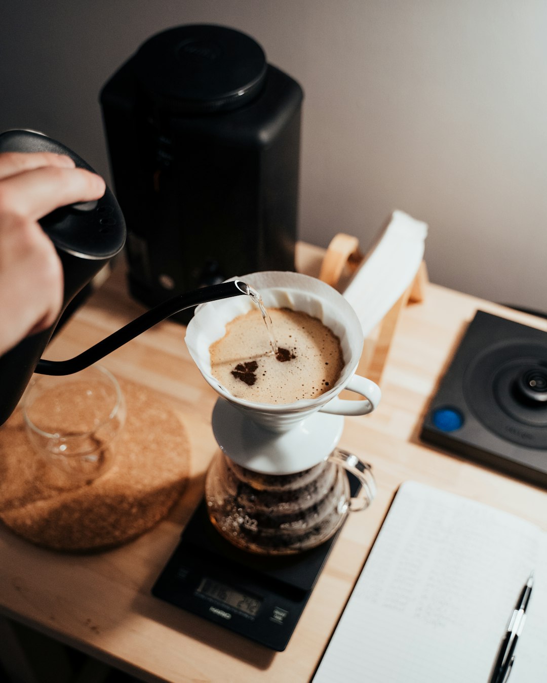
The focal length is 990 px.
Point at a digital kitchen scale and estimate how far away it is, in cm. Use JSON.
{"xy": [242, 581], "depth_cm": 78.9}
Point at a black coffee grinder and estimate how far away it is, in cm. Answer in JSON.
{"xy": [203, 160], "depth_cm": 83.4}
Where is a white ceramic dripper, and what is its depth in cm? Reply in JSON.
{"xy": [296, 300], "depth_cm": 69.9}
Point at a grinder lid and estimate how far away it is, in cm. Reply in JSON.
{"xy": [201, 68], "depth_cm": 83.0}
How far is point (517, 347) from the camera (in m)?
0.923
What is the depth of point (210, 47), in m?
0.851
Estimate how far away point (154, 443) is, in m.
0.879
